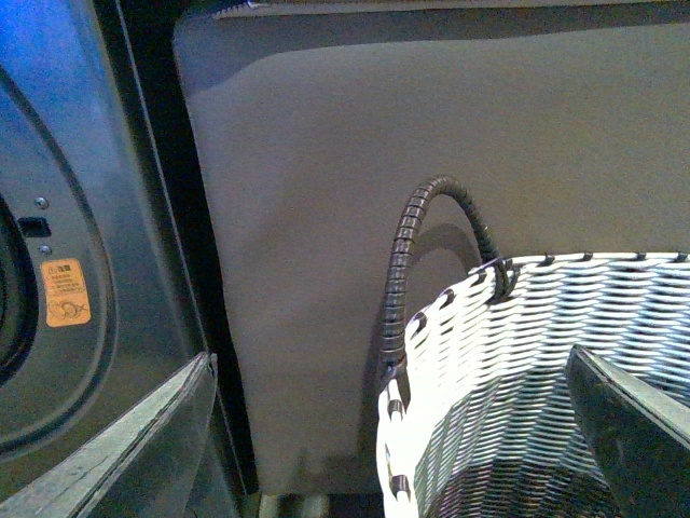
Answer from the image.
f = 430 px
> Give an estimate of the distance between the woven basket seen at x=518, y=357 and the point at x=176, y=171.
A. 162 mm
B. 314 mm
B
> Can you tell me whether the point at x=90, y=403 or the point at x=185, y=425 is closer to the camera?
A. the point at x=185, y=425
B. the point at x=90, y=403
A
> Give me the depth of the woven basket seen at x=518, y=357.
A. 658 mm
B. 366 mm
B
> Is the point at x=491, y=385 less than 700 mm from the camera?
A. Yes
B. No
A
> Would you say the point at x=96, y=90 is behind the point at x=169, y=273, depth-wise, from the camera's view?
A. Yes
B. No
B
